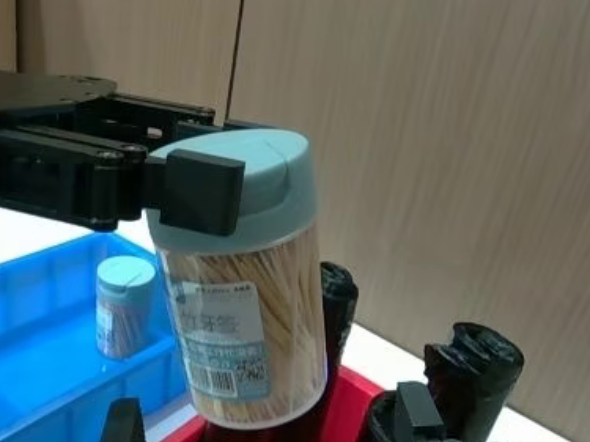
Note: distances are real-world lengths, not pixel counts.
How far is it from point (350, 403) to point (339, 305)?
0.101 m

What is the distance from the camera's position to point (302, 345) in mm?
185

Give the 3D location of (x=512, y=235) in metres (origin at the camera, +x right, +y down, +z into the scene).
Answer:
(0.190, 0.012, 0.556)

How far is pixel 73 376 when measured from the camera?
51.8cm

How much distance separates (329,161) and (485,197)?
163 mm

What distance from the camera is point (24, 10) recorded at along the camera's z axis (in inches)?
34.14

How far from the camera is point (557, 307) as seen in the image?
551mm

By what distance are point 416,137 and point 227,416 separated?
44.0 cm

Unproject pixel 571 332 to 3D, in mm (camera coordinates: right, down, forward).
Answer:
(238, 96, 550)

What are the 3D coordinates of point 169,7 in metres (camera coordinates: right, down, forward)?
(-0.147, -0.251, 0.714)

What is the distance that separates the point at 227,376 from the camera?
0.179 meters

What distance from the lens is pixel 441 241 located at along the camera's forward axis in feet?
1.957

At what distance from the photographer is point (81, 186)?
139 mm

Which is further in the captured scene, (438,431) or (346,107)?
(346,107)

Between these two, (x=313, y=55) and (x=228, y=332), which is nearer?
(x=228, y=332)

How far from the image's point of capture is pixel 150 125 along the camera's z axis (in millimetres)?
208

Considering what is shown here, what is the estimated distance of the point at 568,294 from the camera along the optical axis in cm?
54.3

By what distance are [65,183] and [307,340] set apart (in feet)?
0.281

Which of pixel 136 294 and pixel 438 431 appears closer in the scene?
pixel 438 431

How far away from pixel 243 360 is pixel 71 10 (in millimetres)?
765

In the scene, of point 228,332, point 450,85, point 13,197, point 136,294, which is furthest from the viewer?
point 450,85

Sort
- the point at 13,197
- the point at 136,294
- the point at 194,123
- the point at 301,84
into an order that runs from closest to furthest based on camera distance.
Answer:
the point at 13,197 < the point at 194,123 < the point at 136,294 < the point at 301,84

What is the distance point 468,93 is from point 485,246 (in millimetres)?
138
